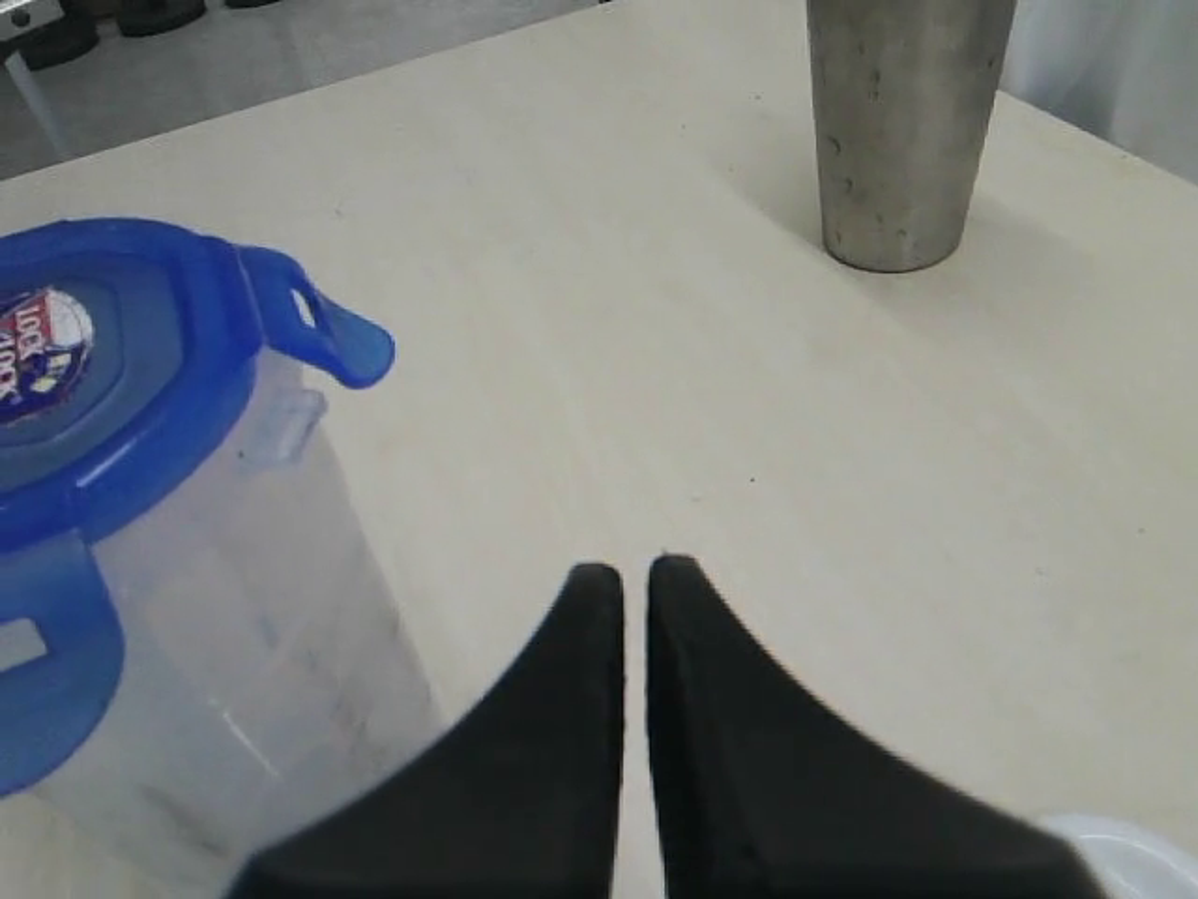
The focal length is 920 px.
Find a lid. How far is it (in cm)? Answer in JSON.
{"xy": [115, 405], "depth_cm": 12.9}
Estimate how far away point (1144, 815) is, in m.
0.24
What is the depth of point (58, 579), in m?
0.12
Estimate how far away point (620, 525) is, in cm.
34.0
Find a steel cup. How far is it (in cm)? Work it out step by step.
Position in the image: (903, 124)
Edge pixels: (817, 136), (985, 136)
Size in the image = 985 - 817 = 168 px
True size ~ 6.9 cm
Distance = focal length * true size / size in the image = 920 * 6.9 / 168 = 37.8 cm
